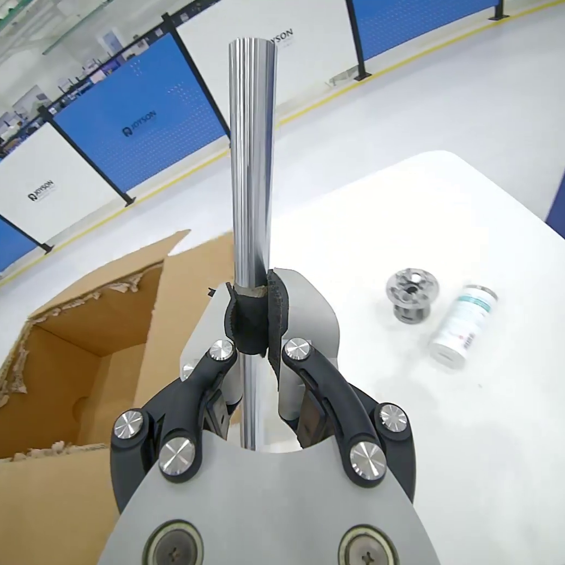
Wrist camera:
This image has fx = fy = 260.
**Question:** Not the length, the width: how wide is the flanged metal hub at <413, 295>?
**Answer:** 55 millimeters, roughly.

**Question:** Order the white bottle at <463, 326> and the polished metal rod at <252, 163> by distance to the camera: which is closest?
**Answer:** Should be the polished metal rod.

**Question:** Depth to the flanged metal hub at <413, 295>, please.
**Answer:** 298 millimeters or so.

